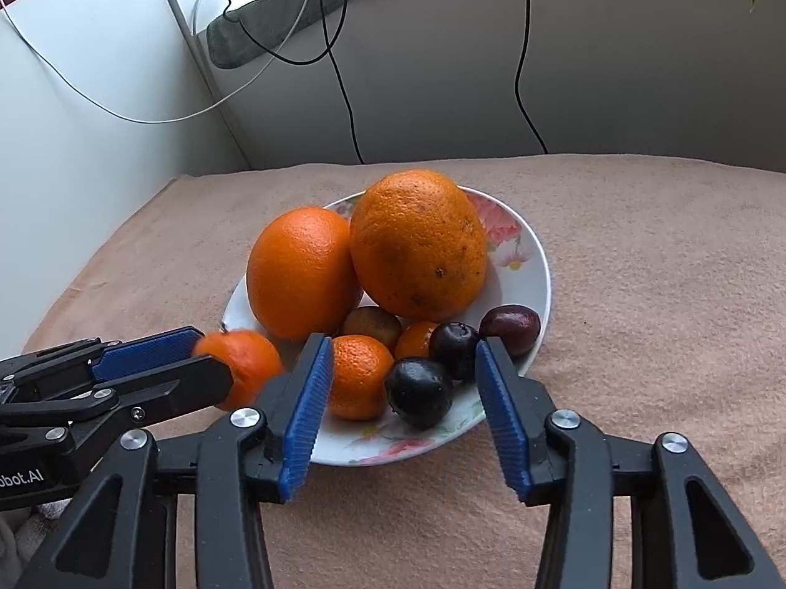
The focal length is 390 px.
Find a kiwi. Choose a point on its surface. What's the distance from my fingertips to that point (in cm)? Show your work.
Where the fingertips would meet: pixel (403, 354), depth ~ 12.9 cm
Kiwi: pixel (375, 322), depth ~ 18.1 cm
Ahead = object depth - fingertip depth = 18.1 - 12.9 = 5.2 cm
Right of the fingertips ~ -1.3 cm
Down from the fingertips ~ -0.1 cm
Straight-line distance = sqrt(ahead**2 + right**2 + down**2) = sqrt(5.2**2 + (-1.3)**2 + (-0.1)**2) = 5.4 cm
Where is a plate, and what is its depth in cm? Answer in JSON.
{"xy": [518, 277], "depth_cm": 18.0}
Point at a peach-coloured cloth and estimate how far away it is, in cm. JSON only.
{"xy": [726, 305], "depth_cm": 14.9}
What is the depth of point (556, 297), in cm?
19.3
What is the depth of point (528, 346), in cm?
13.7
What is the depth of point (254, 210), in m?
0.358
